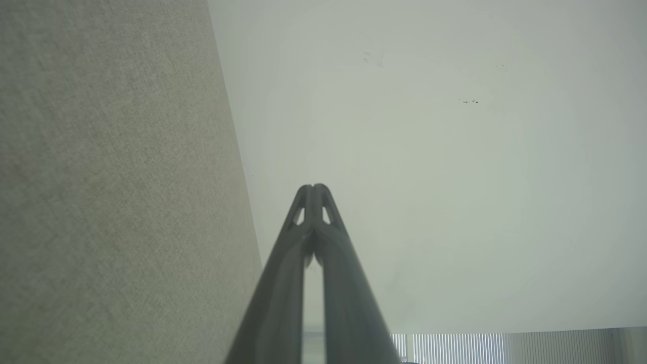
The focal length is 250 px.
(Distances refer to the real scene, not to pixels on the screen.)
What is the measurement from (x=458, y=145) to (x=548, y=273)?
570 mm

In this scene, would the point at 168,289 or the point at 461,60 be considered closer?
the point at 168,289

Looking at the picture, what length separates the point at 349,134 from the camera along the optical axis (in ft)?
1.967

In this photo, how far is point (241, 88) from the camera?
1.831ft

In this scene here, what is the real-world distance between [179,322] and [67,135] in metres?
0.194

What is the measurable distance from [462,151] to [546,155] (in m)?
0.203

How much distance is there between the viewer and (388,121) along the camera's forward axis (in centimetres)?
57.5

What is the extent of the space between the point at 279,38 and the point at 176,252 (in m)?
0.446

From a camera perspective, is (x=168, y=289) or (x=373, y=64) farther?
(x=373, y=64)

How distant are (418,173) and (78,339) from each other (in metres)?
0.630

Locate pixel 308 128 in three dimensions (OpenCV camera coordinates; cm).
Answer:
(-3.3, -10.8, 60.8)

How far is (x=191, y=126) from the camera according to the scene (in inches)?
10.03

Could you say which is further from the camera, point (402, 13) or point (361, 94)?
point (361, 94)

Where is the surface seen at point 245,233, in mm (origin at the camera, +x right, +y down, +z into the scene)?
(-129, 103, 421)

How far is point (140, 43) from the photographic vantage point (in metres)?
0.184

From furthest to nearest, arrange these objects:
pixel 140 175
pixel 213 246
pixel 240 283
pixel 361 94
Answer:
pixel 361 94
pixel 240 283
pixel 213 246
pixel 140 175

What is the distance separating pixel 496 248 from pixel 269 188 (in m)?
0.687

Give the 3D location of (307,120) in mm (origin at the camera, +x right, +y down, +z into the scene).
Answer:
(-36, -125, 597)

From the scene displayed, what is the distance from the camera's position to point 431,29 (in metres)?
0.480

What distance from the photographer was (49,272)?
4.75 inches

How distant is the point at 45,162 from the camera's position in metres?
0.119

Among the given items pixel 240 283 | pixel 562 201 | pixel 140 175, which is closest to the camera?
pixel 140 175

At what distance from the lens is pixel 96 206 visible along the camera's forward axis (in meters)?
0.148
